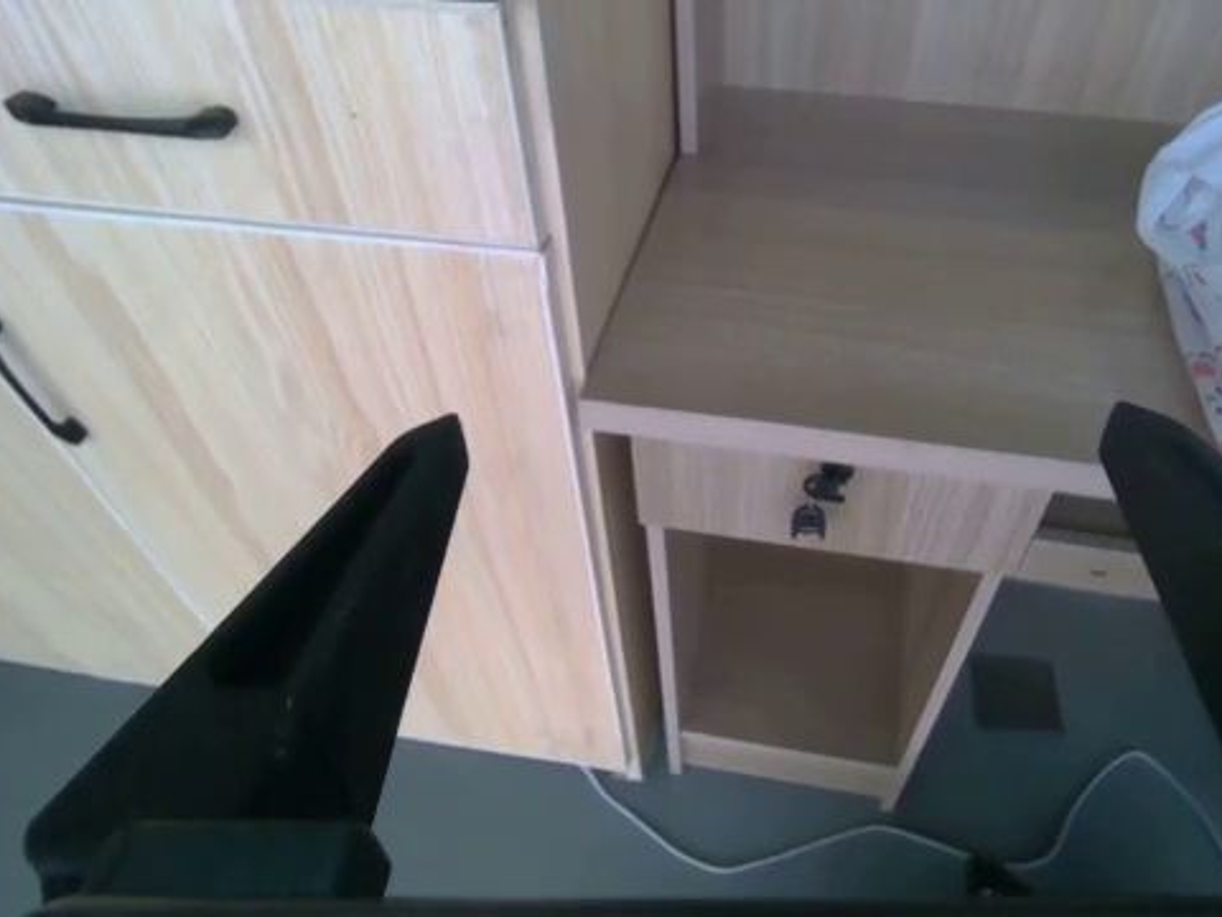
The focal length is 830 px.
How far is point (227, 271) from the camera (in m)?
0.503
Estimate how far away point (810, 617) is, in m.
1.072
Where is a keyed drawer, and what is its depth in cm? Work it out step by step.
Position in the image: (716, 492)
Endpoints: (637, 482), (1031, 534)
Apparent size = sqrt((1031 - 637)^2 + (534 - 482)^2) = 397 px
True size ≈ 27.9 cm
Distance = focal length * true size / apparent size = 830 * 27.9 / 397 = 58.3 cm
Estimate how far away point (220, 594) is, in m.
0.833
